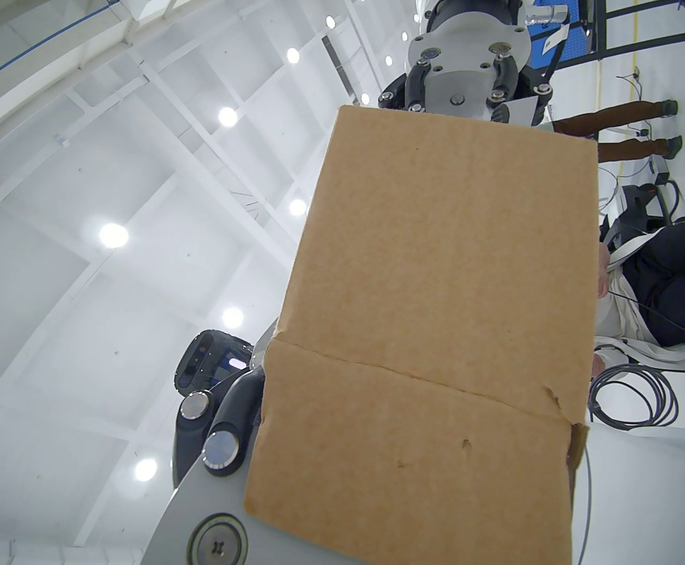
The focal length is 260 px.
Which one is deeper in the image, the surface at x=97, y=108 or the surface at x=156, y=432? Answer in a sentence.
Comparing the surface at x=156, y=432 with the surface at x=97, y=108, the object at greater depth is the surface at x=156, y=432.
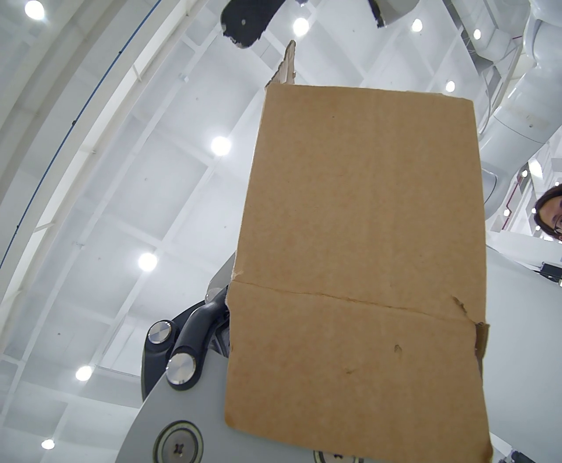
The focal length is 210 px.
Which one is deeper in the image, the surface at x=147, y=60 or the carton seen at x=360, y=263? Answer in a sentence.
Comparing the carton seen at x=360, y=263 with the surface at x=147, y=60, the object at greater depth is the surface at x=147, y=60.
